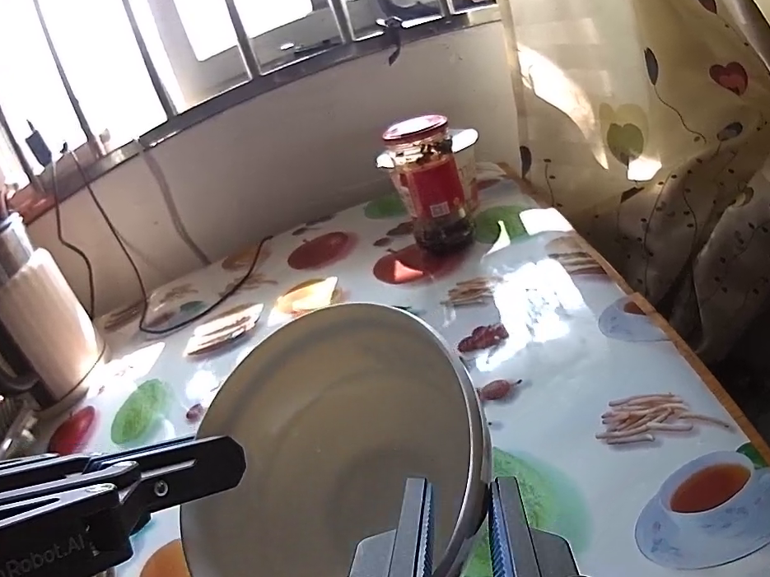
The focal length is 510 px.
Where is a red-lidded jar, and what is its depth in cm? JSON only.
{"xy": [419, 145], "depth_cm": 44.2}
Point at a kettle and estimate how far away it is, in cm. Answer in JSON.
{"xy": [39, 323], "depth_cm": 45.0}
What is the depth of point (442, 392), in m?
0.15
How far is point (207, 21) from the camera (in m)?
0.57
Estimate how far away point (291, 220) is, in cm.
71.3
